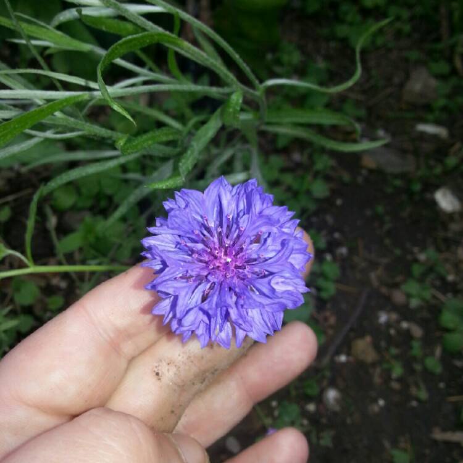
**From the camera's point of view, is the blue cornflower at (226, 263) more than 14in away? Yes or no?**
No

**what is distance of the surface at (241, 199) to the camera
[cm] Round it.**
21cm

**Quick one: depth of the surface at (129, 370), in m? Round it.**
0.24m

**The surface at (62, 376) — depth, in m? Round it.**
0.22m

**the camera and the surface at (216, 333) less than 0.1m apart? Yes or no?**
No

